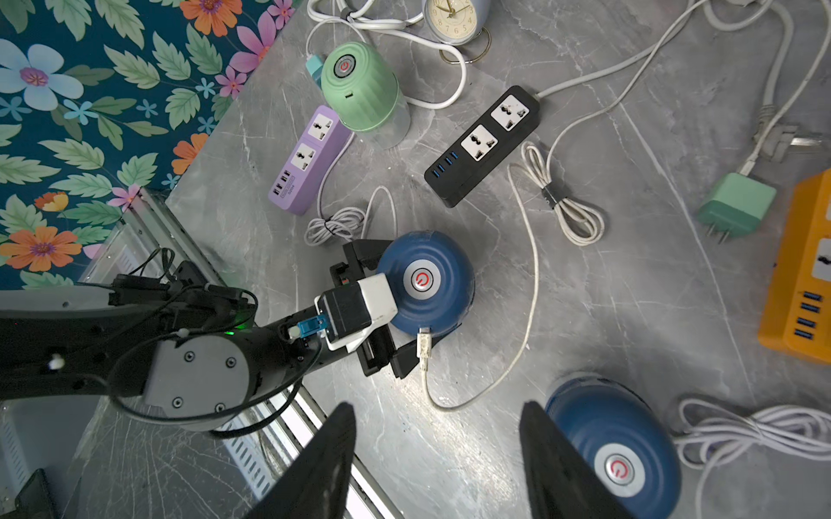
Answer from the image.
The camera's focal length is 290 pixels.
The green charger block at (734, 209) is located 35.0 centimetres from the end effector's fingertips.
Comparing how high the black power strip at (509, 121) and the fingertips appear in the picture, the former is higher.
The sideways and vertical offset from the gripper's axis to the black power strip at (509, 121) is 9.4 centimetres to the right and 6.3 centimetres up.
